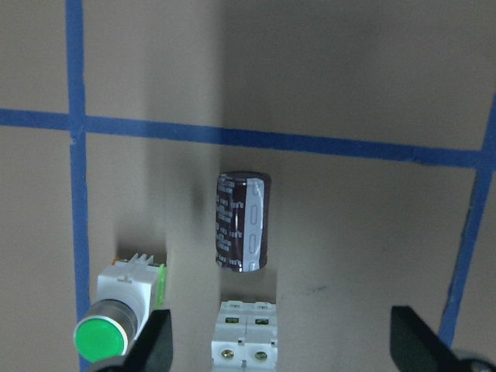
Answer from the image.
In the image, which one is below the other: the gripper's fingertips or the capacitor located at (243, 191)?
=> the gripper's fingertips
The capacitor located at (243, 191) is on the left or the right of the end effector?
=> left
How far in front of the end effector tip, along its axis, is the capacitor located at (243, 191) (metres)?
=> about 0.031 m
